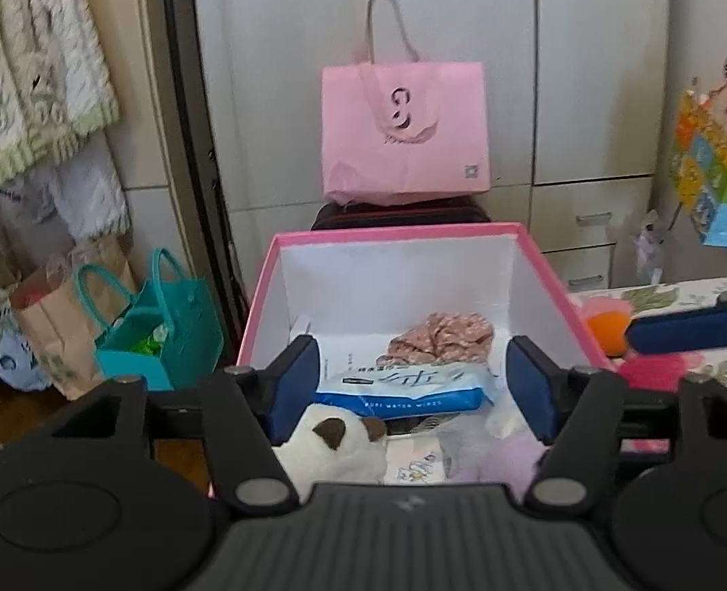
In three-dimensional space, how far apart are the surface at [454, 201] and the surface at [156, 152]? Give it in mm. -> 727
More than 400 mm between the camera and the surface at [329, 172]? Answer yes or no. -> Yes.
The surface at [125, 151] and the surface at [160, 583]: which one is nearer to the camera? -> surface at [160, 583]
